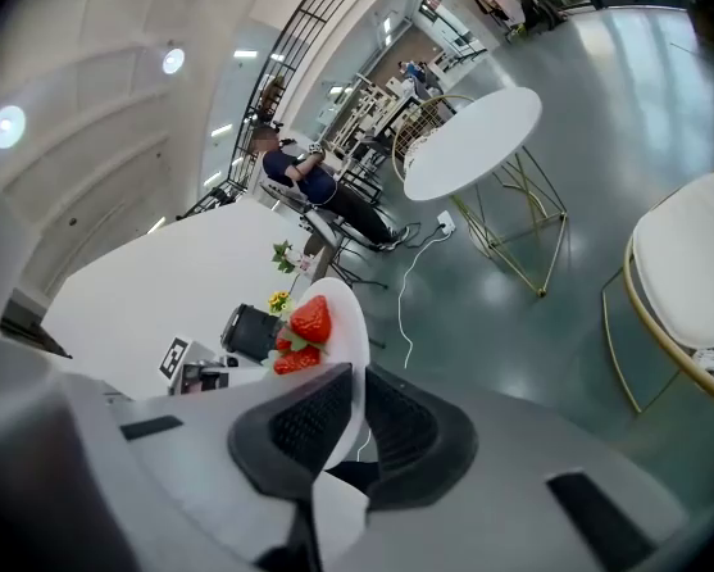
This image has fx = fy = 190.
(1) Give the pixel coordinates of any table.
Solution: column 472, row 141
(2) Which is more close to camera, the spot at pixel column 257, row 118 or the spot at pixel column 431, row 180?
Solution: The spot at pixel column 431, row 180, it seems.
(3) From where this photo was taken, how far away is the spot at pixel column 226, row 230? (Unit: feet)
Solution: Around 9.5 feet.
